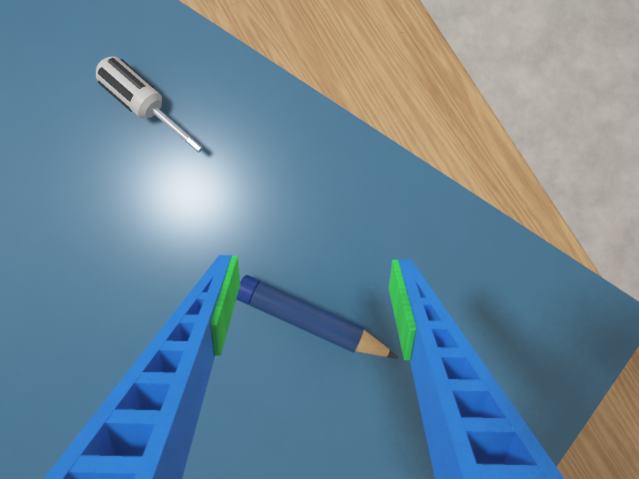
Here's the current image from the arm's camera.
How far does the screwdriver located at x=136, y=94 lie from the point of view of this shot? about 27.4cm
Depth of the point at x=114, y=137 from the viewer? about 29.5cm
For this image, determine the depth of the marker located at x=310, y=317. about 27.1cm
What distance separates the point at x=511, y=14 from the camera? about 121.5cm
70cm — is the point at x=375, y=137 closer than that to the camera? yes
